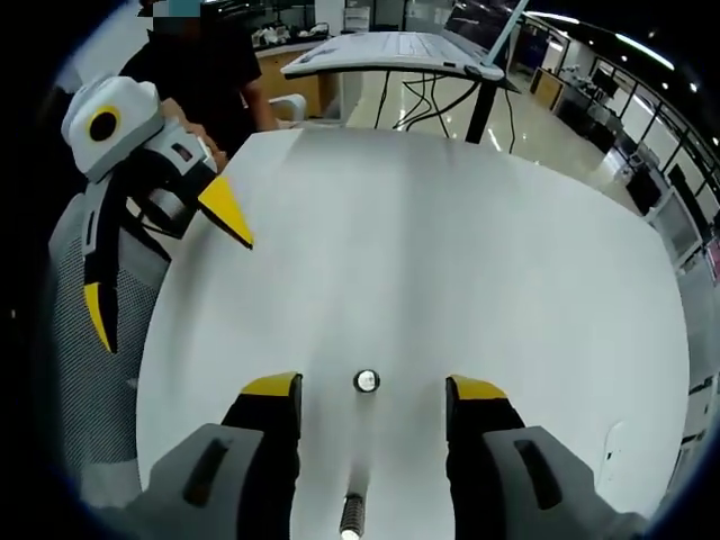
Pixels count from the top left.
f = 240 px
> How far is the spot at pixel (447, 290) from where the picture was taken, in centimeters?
~21.2 centimeters
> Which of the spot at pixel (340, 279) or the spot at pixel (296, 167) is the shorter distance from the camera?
the spot at pixel (340, 279)
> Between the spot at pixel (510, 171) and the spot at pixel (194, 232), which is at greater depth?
the spot at pixel (510, 171)
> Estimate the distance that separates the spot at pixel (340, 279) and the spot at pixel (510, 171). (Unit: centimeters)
~31.3 centimeters
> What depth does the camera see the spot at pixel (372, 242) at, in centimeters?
~23.4 centimeters
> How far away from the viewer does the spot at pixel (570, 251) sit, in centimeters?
~24.0 centimeters
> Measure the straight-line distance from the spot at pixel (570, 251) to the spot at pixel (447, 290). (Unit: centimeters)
~21.2 centimeters
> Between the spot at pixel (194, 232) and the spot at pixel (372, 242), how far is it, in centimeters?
~23.0 centimeters
